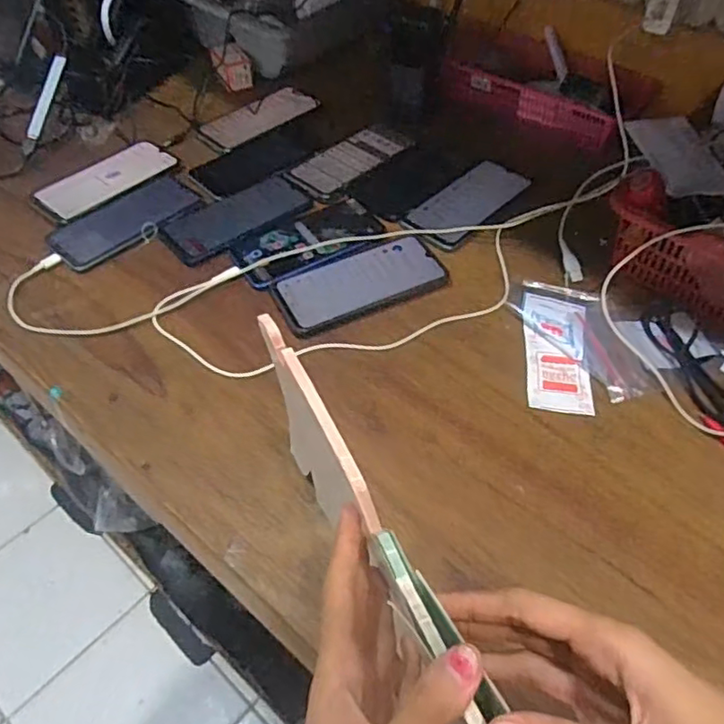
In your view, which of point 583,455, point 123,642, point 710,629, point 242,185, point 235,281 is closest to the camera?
point 710,629

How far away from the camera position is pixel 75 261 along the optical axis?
2.080ft

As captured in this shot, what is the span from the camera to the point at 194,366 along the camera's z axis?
21.75 inches

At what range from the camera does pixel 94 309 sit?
602 mm

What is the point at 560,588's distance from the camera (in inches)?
17.05

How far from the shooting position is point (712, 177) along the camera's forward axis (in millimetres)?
618

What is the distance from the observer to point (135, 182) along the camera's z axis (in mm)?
735

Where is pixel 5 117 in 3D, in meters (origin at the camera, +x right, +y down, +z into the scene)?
(-0.458, -0.314, 0.782)

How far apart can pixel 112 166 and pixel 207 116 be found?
0.153 meters

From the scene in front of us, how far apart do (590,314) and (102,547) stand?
1.123 m

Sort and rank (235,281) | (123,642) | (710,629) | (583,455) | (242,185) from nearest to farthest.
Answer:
(710,629) → (583,455) → (235,281) → (242,185) → (123,642)

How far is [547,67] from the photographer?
76.1 cm

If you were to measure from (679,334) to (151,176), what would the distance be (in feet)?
2.010

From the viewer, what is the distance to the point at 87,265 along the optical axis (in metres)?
0.633

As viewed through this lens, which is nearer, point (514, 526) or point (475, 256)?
point (514, 526)

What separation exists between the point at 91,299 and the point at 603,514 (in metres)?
0.510

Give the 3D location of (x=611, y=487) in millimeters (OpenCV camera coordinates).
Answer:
(198, 100, 482)

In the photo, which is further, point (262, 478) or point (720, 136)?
point (720, 136)

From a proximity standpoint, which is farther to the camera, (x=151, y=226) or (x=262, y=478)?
(x=151, y=226)

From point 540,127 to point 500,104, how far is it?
0.066 metres

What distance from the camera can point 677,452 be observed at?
503 mm

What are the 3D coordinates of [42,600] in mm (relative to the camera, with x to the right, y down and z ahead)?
(-633, 474, 1206)

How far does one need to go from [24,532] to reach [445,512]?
1.175m
